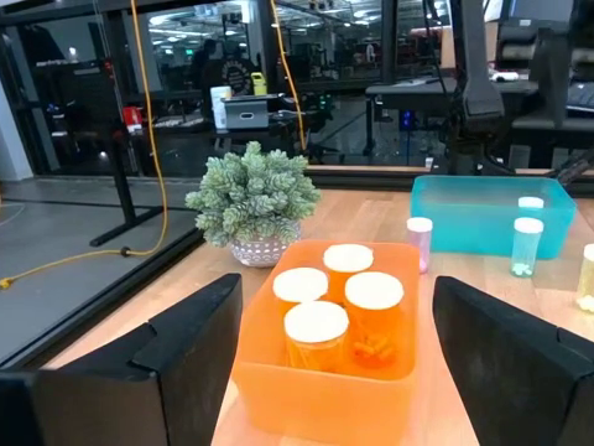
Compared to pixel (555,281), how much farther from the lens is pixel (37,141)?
about 3.60 meters
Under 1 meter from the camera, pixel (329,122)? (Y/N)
N
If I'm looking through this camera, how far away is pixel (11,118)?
about 3.76 meters
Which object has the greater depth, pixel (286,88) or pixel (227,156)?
pixel (286,88)
